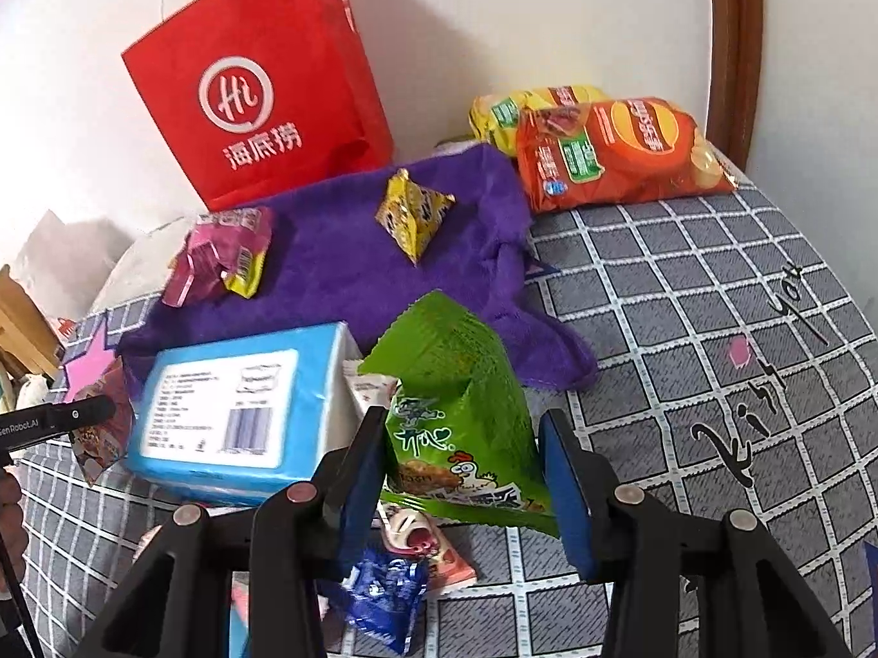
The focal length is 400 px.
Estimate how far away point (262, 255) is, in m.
0.324
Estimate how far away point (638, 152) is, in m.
0.289
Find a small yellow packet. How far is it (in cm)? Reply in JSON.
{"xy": [412, 211], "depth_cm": 28.4}
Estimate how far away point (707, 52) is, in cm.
38.0
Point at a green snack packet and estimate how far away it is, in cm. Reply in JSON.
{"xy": [459, 426], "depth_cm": 9.5}
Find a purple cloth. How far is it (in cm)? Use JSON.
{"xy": [334, 264], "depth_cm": 32.0}
